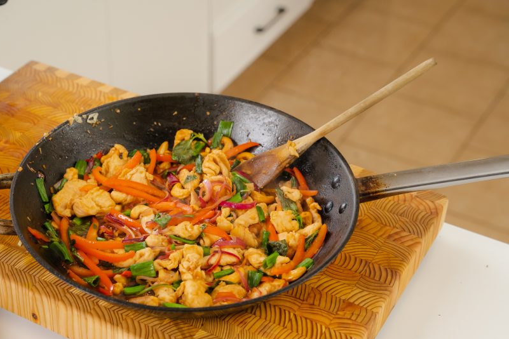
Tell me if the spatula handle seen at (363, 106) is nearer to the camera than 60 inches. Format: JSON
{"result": true}
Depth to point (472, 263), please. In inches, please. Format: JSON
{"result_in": 38.3}
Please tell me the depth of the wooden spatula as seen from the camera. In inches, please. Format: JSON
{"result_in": 37.0}
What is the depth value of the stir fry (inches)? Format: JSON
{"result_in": 36.2}
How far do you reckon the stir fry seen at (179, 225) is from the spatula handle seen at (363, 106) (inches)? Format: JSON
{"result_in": 7.5}
